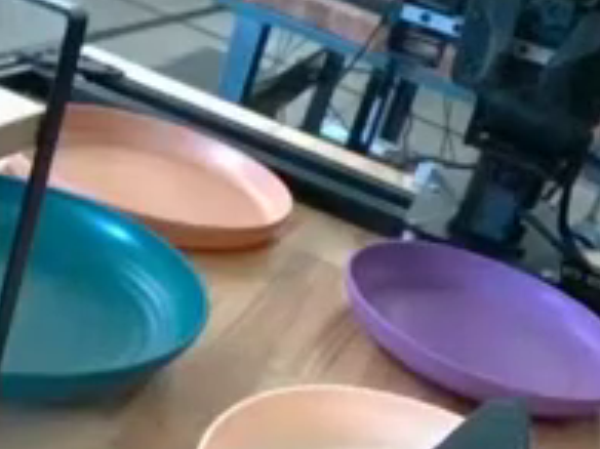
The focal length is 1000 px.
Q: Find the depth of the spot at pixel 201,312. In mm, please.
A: about 512 millimeters
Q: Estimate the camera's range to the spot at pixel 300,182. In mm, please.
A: about 795 millimeters
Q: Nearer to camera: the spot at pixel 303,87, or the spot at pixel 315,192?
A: the spot at pixel 315,192
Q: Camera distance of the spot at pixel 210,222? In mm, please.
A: about 692 millimeters
